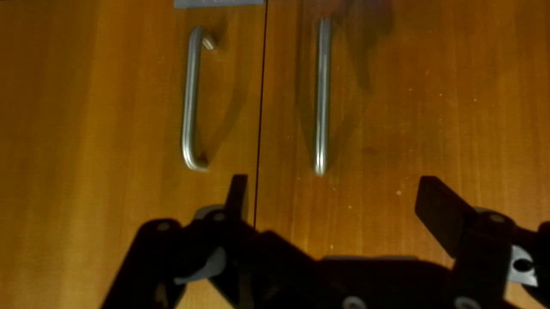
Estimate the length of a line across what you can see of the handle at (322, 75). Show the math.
Real span ≈ 10.0 cm
Endpoints: (320, 176), (324, 19)
Span in pixels = √((324 − 320)² + (176 − 19)²) = 157 px
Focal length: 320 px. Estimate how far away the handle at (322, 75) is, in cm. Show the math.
Depth = focal length × real span ÷ span in pixels = 320 × 10.0 ÷ 157 = 20.4 cm
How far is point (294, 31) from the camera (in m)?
0.237
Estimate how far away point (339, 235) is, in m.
0.212
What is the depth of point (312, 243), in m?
0.214
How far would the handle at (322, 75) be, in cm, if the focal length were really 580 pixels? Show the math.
Depth = focal length × real span ÷ span in pixels = 580 × 10.0 ÷ 157 = 36.9 cm
